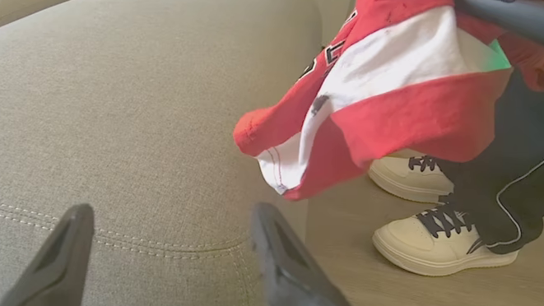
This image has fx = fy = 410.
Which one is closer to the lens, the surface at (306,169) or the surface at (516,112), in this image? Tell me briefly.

The surface at (306,169), it seems.

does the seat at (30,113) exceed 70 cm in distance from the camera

No

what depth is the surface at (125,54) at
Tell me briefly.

The surface at (125,54) sits about 49.2 cm away.

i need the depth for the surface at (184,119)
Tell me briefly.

The camera is 39.0 cm from the surface at (184,119).

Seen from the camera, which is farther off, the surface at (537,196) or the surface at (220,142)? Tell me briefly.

My answer is the surface at (537,196).

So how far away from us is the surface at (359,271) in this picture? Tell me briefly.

It's about 78.9 cm away.

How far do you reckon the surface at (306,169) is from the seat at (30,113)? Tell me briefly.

27.5 cm

